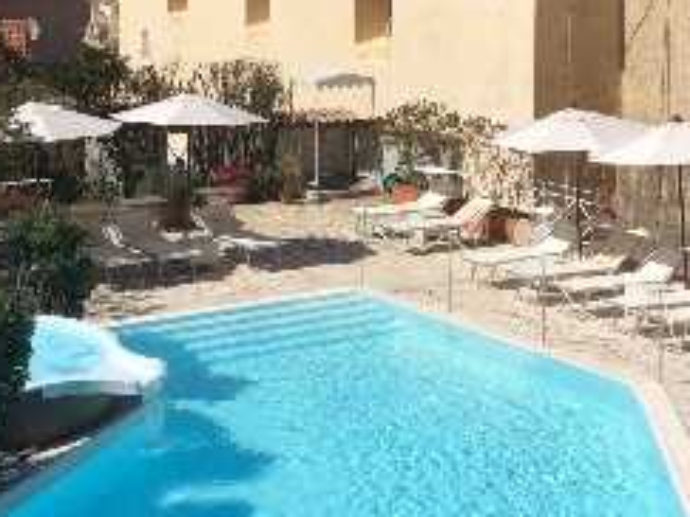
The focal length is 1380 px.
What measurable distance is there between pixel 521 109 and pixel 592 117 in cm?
255

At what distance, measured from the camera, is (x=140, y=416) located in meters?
14.2

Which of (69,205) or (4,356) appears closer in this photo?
(4,356)

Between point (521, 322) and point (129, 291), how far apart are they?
5486mm

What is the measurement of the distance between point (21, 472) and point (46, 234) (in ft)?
15.2

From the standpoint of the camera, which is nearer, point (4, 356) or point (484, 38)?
point (4, 356)

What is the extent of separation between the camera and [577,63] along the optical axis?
871 inches

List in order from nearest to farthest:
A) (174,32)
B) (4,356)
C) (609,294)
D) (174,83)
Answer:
(4,356)
(609,294)
(174,83)
(174,32)

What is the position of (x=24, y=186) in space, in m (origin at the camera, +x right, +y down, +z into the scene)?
(-5.01, -1.14, 21.60)

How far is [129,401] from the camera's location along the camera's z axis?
14233mm

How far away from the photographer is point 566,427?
14601 mm

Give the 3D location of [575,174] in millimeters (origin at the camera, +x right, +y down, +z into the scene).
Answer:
(3673, -1340, 21974)

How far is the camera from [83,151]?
78.4 feet

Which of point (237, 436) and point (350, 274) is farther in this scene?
point (350, 274)

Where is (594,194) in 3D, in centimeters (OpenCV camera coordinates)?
(395, -101, 2178)

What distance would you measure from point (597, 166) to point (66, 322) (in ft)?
32.2

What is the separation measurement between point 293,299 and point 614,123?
203 inches

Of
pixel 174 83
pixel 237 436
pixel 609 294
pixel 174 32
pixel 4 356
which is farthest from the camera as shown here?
pixel 174 32

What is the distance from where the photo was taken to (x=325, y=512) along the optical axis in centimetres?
1267

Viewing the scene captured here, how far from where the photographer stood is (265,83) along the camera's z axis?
2643cm

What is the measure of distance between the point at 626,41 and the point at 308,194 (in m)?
6.53

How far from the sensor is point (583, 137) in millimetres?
18720

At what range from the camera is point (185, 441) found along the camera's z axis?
47.3 feet
